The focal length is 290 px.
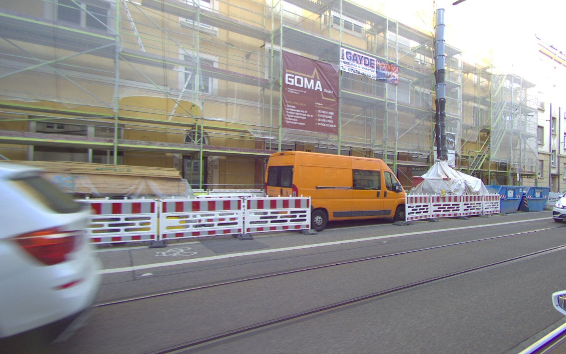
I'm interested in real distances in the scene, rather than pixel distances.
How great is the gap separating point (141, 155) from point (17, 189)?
9.33m

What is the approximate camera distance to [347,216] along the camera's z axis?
987 cm

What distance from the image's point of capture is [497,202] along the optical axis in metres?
16.1

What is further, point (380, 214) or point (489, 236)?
point (380, 214)

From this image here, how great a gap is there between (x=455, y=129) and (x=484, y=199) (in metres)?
5.17

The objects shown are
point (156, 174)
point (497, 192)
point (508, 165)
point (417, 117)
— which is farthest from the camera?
point (508, 165)

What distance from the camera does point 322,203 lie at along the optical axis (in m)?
9.22

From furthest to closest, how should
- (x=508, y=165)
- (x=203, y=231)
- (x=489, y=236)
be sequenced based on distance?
(x=508, y=165) > (x=203, y=231) > (x=489, y=236)

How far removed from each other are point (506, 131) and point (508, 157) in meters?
1.88

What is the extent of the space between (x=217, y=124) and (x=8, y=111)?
6500mm

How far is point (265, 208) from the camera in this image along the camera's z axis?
27.0 ft

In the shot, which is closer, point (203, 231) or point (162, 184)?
point (162, 184)

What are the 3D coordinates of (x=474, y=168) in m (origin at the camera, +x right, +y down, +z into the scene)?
(13.59, -0.71, 20.87)

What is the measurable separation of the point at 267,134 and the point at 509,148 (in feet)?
65.7

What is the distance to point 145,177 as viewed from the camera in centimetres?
765

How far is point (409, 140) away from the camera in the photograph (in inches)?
734

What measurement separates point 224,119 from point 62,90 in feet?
18.1

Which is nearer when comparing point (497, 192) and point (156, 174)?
point (156, 174)

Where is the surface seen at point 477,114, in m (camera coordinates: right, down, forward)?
(15.56, -5.05, 23.48)

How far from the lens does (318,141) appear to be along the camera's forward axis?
12624 millimetres

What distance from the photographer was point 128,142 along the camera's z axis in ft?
29.3

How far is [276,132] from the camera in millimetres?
11468

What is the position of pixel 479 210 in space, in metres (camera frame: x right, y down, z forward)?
(9.64, 1.52, 14.43)
